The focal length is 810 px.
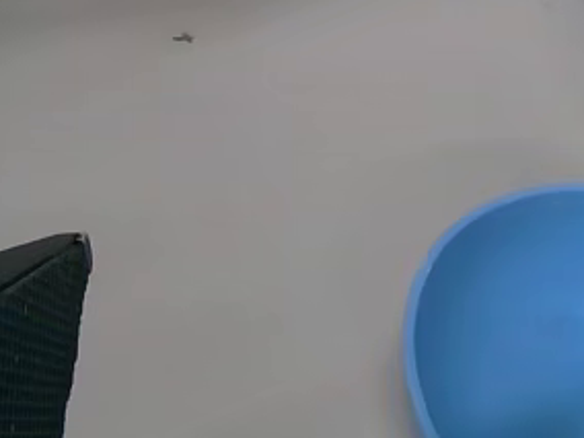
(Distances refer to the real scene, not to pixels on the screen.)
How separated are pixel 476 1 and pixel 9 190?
24.9cm

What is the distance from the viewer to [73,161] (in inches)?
12.27

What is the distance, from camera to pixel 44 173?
12.08 inches

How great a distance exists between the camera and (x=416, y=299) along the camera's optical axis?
0.21 m

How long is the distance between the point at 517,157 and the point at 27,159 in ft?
0.65

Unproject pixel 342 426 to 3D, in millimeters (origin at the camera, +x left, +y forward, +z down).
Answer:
(-15, 249, 62)

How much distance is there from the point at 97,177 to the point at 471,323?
0.15 m

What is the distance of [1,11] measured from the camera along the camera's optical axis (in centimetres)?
36.3

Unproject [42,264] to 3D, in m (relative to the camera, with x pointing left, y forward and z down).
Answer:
(0.027, 0.087, 0.005)

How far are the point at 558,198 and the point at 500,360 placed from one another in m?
0.05

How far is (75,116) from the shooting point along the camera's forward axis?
0.33 metres

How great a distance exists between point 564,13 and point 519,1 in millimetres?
24

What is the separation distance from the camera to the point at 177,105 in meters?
0.34

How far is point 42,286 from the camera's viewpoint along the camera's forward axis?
0.09 m

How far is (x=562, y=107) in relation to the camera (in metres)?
0.36

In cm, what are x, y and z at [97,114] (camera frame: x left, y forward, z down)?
(7.9, 32.8, -4.3)

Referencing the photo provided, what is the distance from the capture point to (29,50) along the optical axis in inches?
13.73
